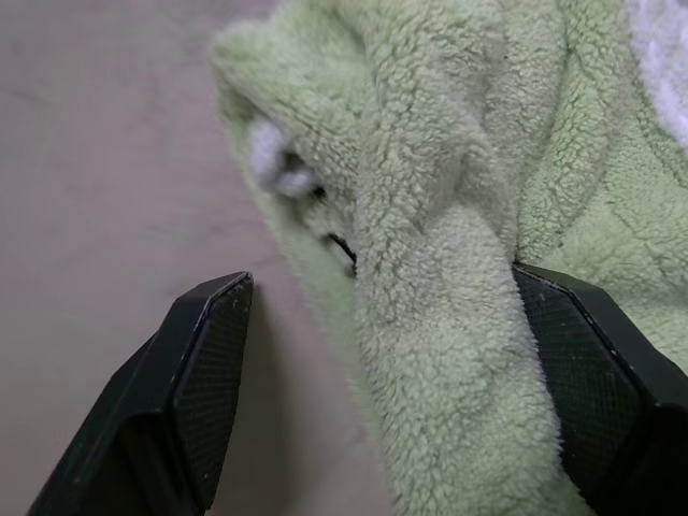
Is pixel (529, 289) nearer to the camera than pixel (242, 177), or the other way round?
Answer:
pixel (529, 289)
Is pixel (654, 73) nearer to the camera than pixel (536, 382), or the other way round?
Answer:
pixel (536, 382)
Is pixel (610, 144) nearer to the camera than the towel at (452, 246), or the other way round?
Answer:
the towel at (452, 246)
